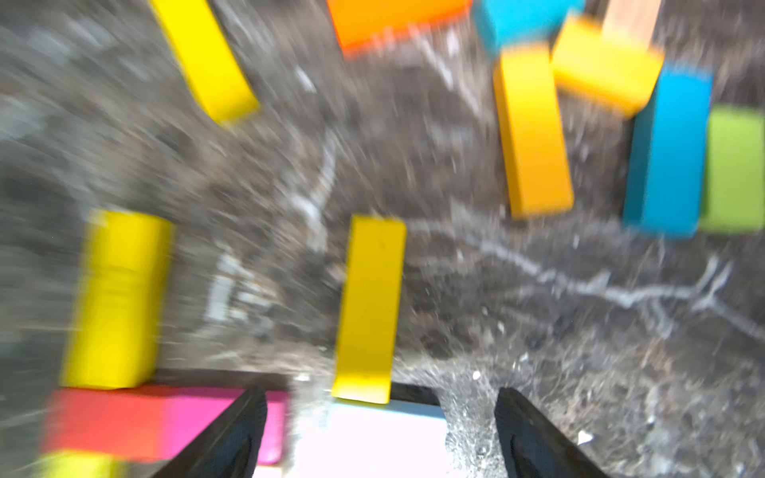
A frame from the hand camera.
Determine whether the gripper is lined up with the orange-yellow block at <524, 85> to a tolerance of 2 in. no
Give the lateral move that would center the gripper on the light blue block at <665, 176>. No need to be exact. right 6 in
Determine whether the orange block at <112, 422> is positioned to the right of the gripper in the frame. no
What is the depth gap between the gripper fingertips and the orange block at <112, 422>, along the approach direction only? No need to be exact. 1 in
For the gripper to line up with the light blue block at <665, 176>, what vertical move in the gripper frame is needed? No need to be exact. up 2 in
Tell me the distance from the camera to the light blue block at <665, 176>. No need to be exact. 6 in
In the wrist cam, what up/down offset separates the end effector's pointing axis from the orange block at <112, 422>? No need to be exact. down 2 in
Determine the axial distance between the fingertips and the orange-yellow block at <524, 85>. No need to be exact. 5 in
